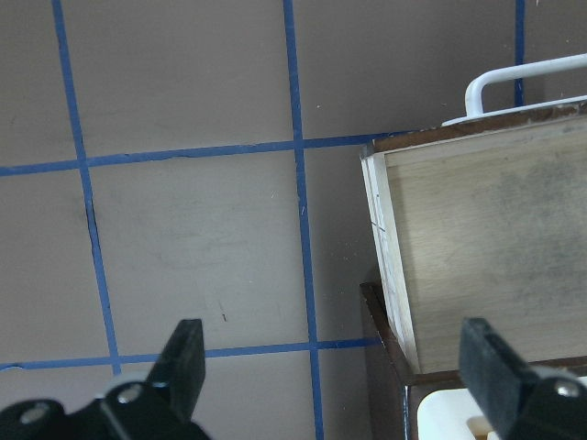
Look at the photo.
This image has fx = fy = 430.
Along the approach axis only, how far from the fingertips to the drawer @ <487, 247>, in cm? Answer: 20.5 cm or so.
Sideways move to line up with the drawer @ <487, 247>, please. Measure in cm. Answer: Approximately 14.2 cm to the right.
